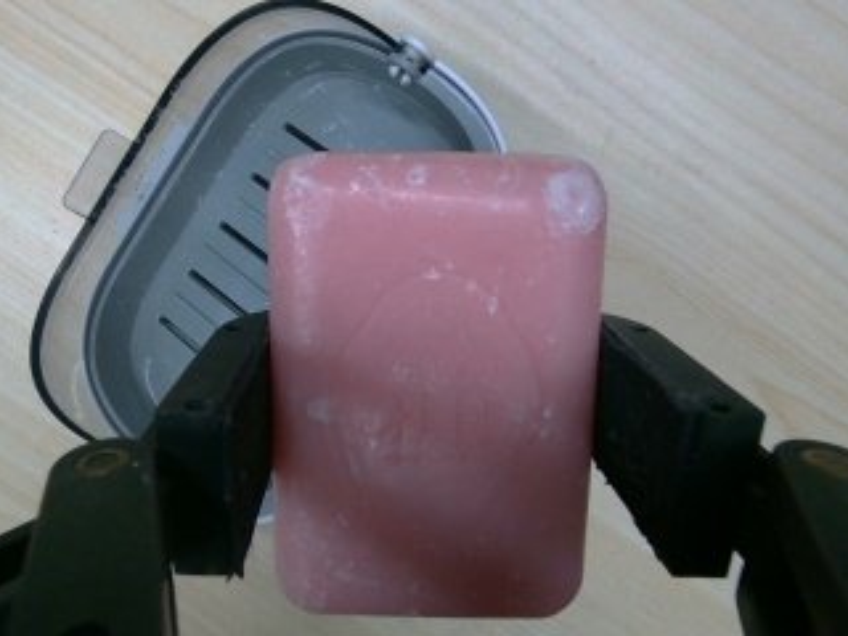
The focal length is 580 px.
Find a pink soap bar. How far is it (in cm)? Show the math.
Pixel: (438, 247)
Endpoints: (274, 385), (592, 385)
Size in the image = 592 − 274 = 318 px
Physical size ≈ 4.7 cm
Depth = focal length × physical size / size in the image = 580 × 4.7 / 318 = 8.6 cm
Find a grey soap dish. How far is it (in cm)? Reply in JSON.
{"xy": [298, 83], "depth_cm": 15.9}
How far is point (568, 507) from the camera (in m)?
0.085
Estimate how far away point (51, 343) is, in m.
0.194
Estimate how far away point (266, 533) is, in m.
0.205
